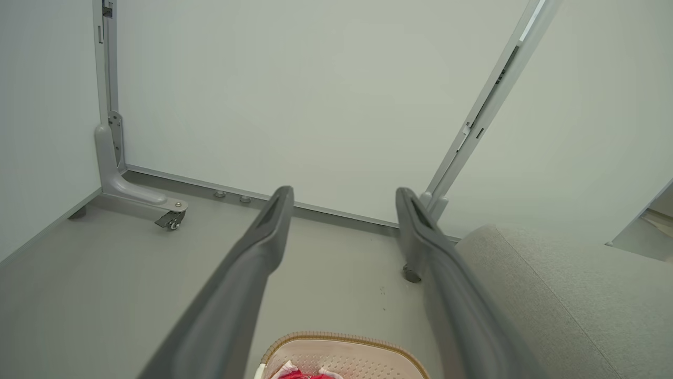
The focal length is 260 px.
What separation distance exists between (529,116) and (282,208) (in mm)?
952

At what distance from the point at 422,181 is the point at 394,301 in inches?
15.42

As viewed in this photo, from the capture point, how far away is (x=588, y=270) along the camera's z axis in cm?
50.8

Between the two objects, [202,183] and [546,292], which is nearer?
[546,292]

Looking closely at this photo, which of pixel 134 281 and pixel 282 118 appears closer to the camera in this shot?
pixel 134 281

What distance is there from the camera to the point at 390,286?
0.79 m

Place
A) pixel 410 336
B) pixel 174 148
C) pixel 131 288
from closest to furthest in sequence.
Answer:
pixel 131 288
pixel 410 336
pixel 174 148

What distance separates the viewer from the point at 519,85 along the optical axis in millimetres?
732

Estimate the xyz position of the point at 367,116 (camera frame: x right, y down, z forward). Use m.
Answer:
(0.088, -0.187, 0.744)

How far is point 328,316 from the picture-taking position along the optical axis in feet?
2.11

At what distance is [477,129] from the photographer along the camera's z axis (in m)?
0.80

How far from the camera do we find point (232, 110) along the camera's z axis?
0.70m

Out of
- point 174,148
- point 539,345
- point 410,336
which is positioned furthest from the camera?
point 174,148

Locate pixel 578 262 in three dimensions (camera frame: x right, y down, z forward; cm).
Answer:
(51.3, 17.6, 52.5)

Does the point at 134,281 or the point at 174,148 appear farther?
the point at 174,148

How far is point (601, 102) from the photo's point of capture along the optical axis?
776mm

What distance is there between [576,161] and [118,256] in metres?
1.43

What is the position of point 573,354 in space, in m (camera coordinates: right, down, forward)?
(0.374, 0.276, 0.381)

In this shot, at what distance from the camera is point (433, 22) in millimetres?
637

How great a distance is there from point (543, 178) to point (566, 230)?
13.57 inches

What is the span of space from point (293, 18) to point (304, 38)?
1.95 inches

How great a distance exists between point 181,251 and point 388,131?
2.184ft

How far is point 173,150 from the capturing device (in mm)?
747
